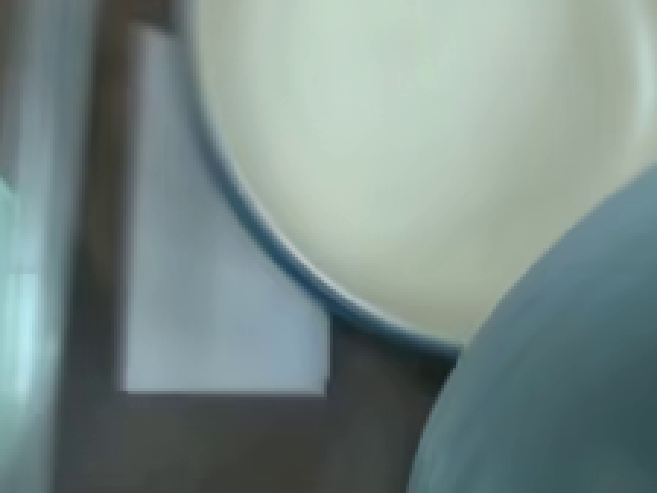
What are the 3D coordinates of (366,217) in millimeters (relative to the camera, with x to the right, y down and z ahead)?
(14, -10, 328)

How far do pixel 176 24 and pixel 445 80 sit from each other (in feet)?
0.321

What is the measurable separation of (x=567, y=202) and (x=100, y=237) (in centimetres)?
16.5

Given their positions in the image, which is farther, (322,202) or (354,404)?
(354,404)

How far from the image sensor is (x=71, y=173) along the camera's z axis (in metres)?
0.323

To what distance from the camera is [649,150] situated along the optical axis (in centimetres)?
34.3

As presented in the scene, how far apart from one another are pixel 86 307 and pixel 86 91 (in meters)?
0.073

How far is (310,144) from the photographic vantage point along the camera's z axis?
1.057ft

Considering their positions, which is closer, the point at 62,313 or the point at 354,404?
the point at 62,313

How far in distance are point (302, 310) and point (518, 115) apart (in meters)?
0.108

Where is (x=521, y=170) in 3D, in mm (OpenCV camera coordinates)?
(72, -28, 347)

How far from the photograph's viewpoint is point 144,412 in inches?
12.55

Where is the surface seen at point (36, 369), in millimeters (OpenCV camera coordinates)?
(-91, 39, 308)

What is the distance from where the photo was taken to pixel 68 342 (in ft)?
1.031

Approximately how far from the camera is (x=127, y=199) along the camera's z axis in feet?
1.072

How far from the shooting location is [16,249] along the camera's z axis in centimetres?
29.9

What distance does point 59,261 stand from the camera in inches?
12.48

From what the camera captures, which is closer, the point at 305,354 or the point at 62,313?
the point at 62,313

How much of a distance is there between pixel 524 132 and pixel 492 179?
0.022 metres

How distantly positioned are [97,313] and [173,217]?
0.041 m

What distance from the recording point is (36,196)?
0.319 metres
